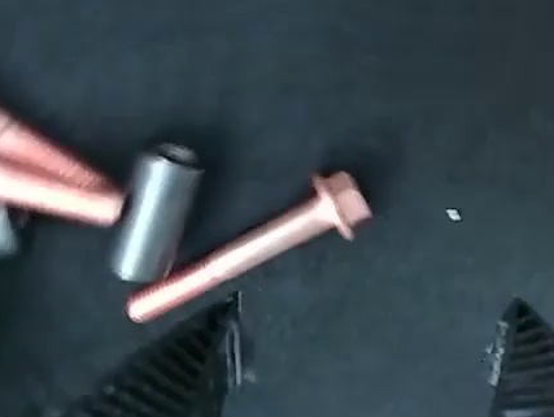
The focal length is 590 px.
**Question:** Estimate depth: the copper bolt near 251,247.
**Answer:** The copper bolt near 251,247 sits about 7.0 inches away.

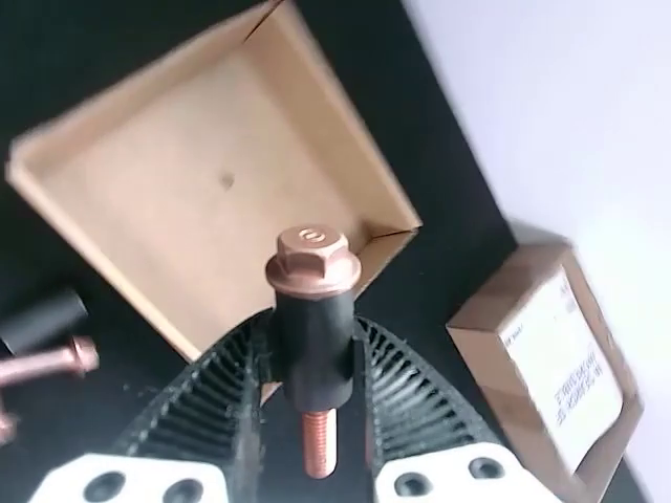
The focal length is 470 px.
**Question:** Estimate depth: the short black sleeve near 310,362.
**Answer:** The short black sleeve near 310,362 sits about 4.6 inches away.

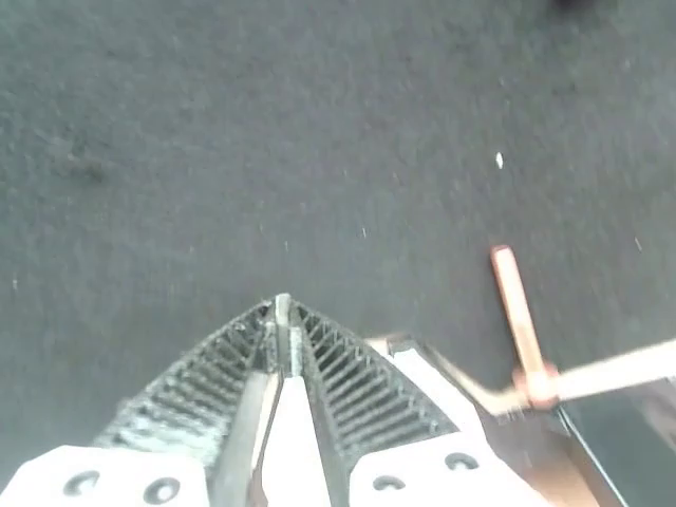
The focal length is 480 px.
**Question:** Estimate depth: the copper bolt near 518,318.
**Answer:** The copper bolt near 518,318 sits about 8.7 inches away.

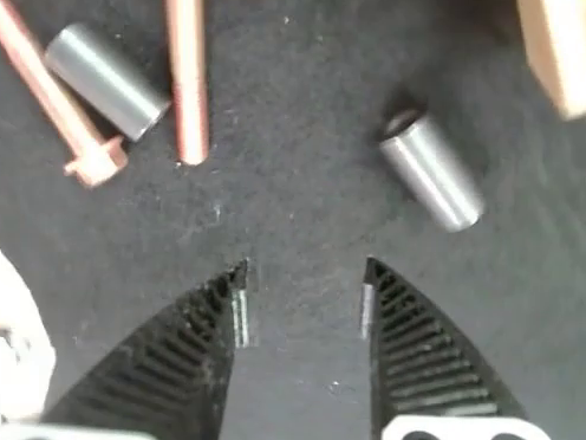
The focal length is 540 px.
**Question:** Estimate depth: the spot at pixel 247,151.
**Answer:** The spot at pixel 247,151 sits about 7.1 inches away.

